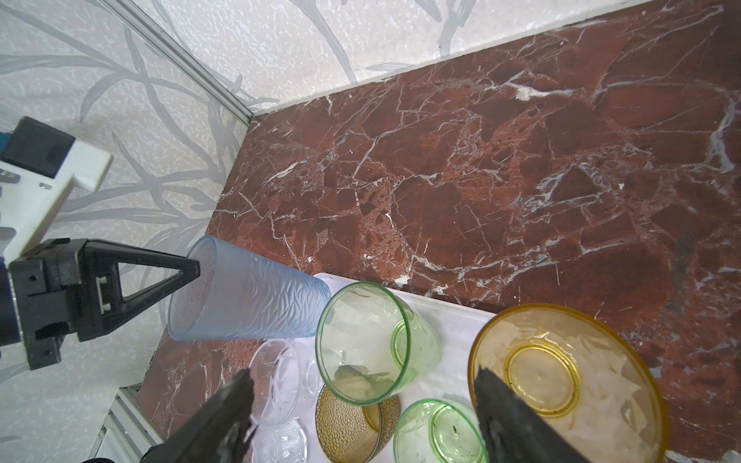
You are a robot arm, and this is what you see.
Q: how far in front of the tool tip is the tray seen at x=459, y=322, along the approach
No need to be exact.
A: approx. 16 cm
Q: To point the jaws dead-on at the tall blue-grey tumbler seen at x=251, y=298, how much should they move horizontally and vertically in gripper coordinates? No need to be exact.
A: 10 cm left, then 6 cm down
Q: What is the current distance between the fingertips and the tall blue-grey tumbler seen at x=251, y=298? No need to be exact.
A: approx. 17 cm
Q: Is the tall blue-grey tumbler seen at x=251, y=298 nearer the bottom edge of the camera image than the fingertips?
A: no
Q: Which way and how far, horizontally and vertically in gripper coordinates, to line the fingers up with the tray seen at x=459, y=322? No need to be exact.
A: 11 cm right, then 13 cm down
